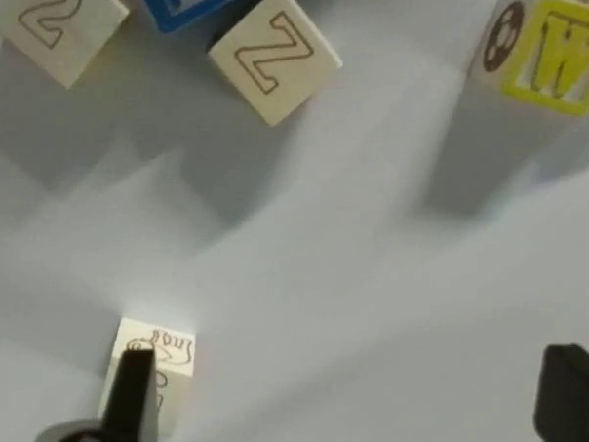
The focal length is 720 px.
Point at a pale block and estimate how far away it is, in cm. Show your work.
Location: (274, 57)
Endpoints: (243, 18), (311, 96)
Size in pixels = √((311 - 243)² + (96 - 18)²) = 103 px
Actual size ≈ 3.0 cm
Depth = focal length × actual size / size in pixels = 720 × 3.0 / 103 = 21.0 cm
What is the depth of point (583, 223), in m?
0.26
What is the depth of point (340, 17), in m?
0.23
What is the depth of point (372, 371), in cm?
29.1
